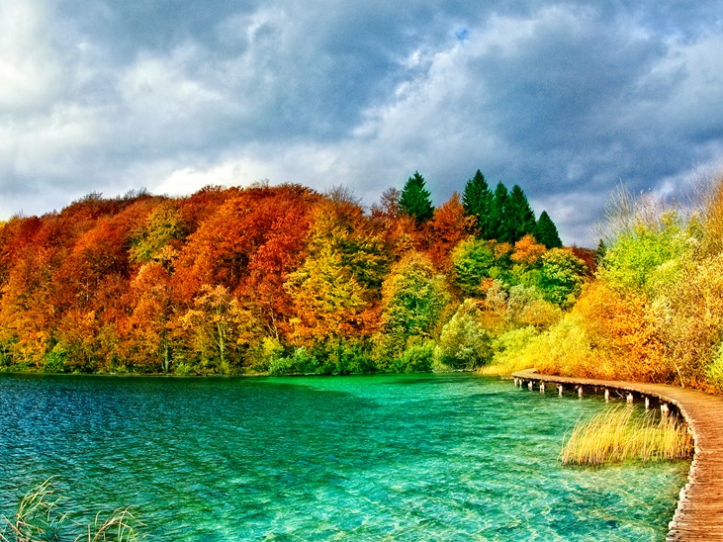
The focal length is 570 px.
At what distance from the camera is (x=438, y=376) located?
4588 centimetres

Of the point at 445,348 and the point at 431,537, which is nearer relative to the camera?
the point at 431,537

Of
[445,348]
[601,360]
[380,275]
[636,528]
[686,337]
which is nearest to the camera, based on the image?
[636,528]

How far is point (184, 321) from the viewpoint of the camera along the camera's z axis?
5327 cm

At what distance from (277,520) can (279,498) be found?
1.49m

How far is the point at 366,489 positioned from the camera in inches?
538

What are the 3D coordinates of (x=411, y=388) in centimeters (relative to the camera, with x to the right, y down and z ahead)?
(330, 765, 3715)

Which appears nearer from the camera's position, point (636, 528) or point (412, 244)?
point (636, 528)

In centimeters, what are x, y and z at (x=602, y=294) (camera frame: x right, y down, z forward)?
(1292, 124, 3020)

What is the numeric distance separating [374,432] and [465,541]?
11.0m

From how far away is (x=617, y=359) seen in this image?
30.3 m

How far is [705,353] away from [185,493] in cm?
2192

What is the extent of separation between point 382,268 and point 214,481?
45108 mm

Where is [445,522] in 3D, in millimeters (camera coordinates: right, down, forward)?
(1652, 4938, 11175)

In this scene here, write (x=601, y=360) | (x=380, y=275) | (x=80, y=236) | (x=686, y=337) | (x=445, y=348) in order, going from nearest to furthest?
1. (x=686, y=337)
2. (x=601, y=360)
3. (x=445, y=348)
4. (x=380, y=275)
5. (x=80, y=236)

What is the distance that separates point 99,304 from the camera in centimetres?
6018

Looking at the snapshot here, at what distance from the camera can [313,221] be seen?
5802 centimetres

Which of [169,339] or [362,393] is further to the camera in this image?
[169,339]

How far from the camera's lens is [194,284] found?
56.8 metres

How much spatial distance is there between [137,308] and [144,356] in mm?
4784

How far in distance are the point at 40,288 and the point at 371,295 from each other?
122 feet

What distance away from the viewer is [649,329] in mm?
27198

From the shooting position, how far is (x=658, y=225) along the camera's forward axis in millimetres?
34024
